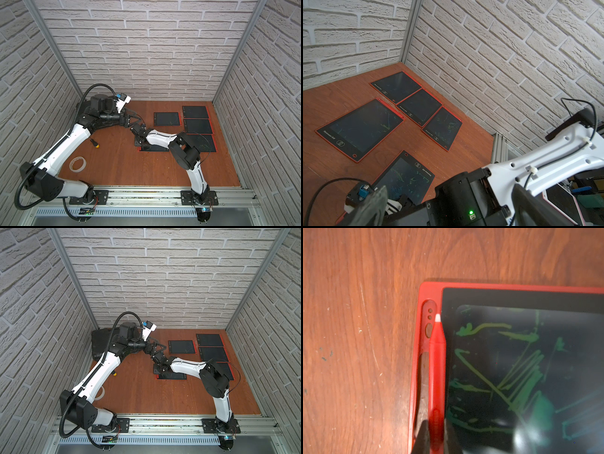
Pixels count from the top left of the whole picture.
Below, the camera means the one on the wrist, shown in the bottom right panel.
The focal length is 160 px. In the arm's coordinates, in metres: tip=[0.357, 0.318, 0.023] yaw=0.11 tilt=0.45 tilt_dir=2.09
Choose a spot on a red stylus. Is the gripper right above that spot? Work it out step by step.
Red stylus: pixel (436, 372)
Spot straight below the gripper: (439, 430)
Offset right in the picture ≈ 0.000 m
Offset up in the picture ≈ 0.035 m
Picture right, in the arm's axes = (cos(yaw), sin(yaw)) = (cos(0.11), sin(0.11)) = (0.994, 0.110)
Picture up, in the arm's axes = (-sin(yaw), cos(yaw)) = (-0.110, 0.994)
Move = offset right · picture right + offset up · picture up = 0.000 · (0.994, 0.110) + 0.035 · (-0.110, 0.994) = (-0.004, 0.035) m
Target = tip + move = (0.357, 0.318) + (-0.004, 0.035) = (0.353, 0.353) m
Length of the move = √((-0.004)² + 0.035²) = 0.035 m
Lined up (within 0.02 m)? 0.035 ≥ 0.02, so no
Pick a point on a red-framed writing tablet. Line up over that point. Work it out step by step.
Red-framed writing tablet: pixel (572, 384)
Spot straight below the gripper: (439, 430)
Offset right in the picture ≈ 0.073 m
Offset up in the picture ≈ 0.029 m
Picture right, in the arm's axes = (cos(yaw), sin(yaw)) = (cos(0.11), sin(0.11)) = (0.994, 0.110)
Picture up, in the arm's axes = (-sin(yaw), cos(yaw)) = (-0.110, 0.994)
Move = offset right · picture right + offset up · picture up = 0.073 · (0.994, 0.110) + 0.029 · (-0.110, 0.994) = (0.069, 0.037) m
Target = tip + move = (0.357, 0.318) + (0.069, 0.037) = (0.426, 0.355) m
Length of the move = √(0.069² + 0.037²) = 0.078 m
Lined up to begin with (within 0.02 m)? 0.078 ≥ 0.02, so no
